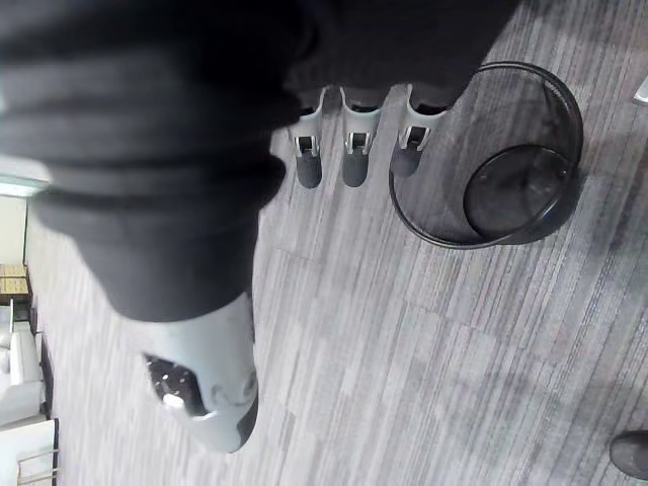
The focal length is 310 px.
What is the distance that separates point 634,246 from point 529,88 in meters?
0.31

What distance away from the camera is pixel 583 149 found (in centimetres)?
48.2

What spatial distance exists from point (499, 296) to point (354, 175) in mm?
480

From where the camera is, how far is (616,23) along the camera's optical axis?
0.46 m

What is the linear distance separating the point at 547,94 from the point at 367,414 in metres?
0.73

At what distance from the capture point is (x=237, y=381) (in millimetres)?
65

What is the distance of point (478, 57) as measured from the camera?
6.2cm

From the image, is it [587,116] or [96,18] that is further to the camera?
[587,116]

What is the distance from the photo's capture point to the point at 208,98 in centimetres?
4.0

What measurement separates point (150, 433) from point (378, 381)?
4.811 ft

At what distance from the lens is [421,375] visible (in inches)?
24.85

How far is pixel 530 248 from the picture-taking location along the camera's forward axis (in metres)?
0.52

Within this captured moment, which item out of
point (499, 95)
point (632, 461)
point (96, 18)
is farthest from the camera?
point (499, 95)

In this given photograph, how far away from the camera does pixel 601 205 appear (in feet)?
1.52

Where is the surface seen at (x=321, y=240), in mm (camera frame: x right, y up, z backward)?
(16, 37, -852)

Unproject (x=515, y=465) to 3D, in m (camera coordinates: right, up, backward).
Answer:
(0.340, -0.360, -0.513)

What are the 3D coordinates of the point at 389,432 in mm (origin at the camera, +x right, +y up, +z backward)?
(162, -393, -670)

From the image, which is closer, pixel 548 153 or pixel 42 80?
pixel 42 80

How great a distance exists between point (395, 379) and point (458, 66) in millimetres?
699

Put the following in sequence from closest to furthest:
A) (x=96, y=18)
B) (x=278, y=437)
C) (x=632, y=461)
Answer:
1. (x=96, y=18)
2. (x=632, y=461)
3. (x=278, y=437)

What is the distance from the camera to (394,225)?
698 millimetres

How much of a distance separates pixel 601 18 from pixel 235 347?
0.73m

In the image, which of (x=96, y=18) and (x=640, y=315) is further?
(x=640, y=315)
